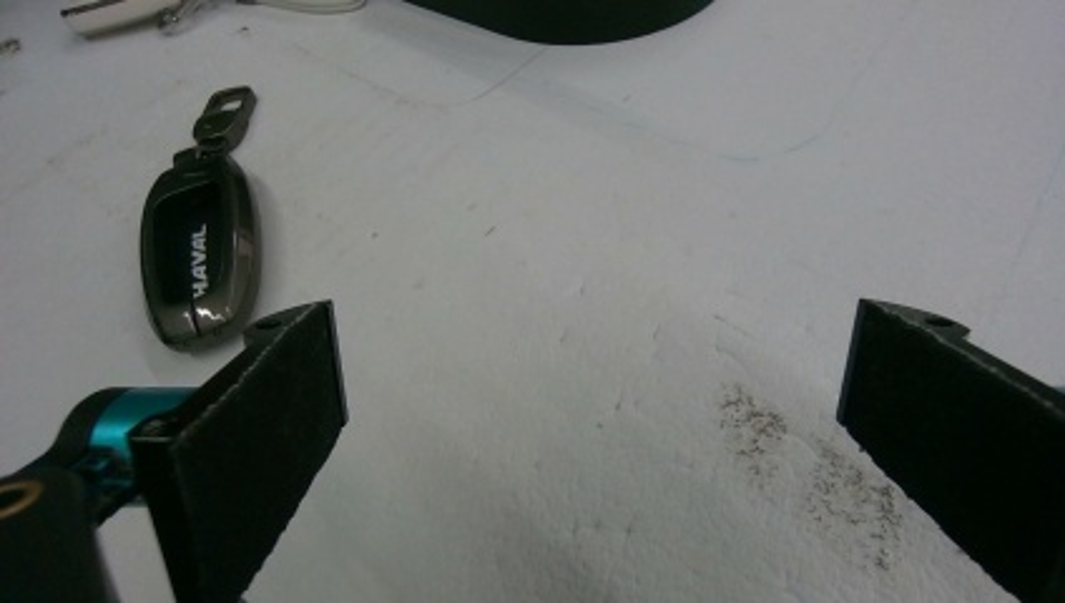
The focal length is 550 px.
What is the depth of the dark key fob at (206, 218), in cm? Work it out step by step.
Real size ≈ 3.9 cm
Edges: (144, 218), (254, 218)
Apparent size = 254 - 144 = 110 px
Distance = focal length · real size / apparent size = 550 · 3.9 / 110 = 19.5 cm
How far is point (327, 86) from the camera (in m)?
0.264
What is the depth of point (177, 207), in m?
0.199
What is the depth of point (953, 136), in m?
0.199
